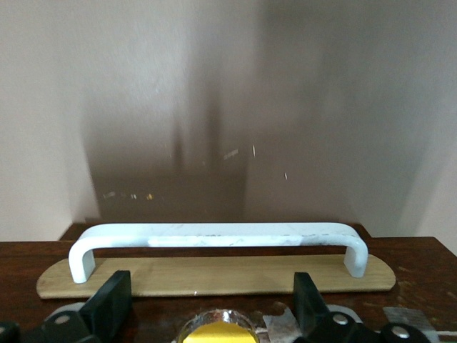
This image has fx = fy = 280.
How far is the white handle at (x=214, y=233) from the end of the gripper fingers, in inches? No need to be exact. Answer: Looks like 1 inch.
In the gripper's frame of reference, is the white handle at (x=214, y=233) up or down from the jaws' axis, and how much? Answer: The gripper should go 2.4 cm up.
